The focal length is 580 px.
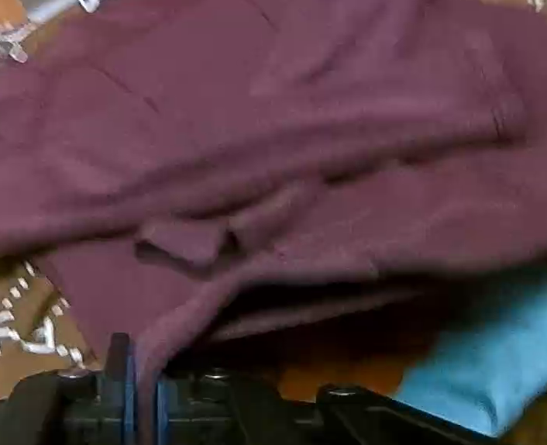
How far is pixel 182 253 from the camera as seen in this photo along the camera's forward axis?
0.299 metres

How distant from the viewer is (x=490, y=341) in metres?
0.204

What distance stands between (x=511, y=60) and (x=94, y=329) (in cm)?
28.6

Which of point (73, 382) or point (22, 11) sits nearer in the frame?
point (73, 382)

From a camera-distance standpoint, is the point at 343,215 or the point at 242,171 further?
the point at 242,171

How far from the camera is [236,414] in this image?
92 mm

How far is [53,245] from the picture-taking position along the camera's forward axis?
340 millimetres

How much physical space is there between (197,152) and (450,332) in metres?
0.189

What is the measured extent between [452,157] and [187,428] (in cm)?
24.3

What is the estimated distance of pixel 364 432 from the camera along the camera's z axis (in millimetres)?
84

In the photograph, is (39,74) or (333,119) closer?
(333,119)

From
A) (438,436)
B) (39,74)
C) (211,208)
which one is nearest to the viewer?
(438,436)

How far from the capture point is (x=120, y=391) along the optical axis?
0.104 meters

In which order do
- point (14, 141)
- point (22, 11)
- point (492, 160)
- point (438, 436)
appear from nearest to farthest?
point (438, 436) → point (492, 160) → point (14, 141) → point (22, 11)

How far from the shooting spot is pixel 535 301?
208mm

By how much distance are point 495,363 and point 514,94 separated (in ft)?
0.547

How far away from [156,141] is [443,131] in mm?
183

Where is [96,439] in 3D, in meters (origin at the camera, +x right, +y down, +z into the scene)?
(-0.030, 0.039, 0.095)

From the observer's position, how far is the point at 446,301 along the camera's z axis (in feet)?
0.734

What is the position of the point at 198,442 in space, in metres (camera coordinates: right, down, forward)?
(-0.012, 0.039, 0.098)

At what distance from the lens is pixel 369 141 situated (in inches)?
12.49

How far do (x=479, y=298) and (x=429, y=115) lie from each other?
139 millimetres

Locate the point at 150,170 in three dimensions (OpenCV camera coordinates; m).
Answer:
(-0.074, -0.031, 0.344)
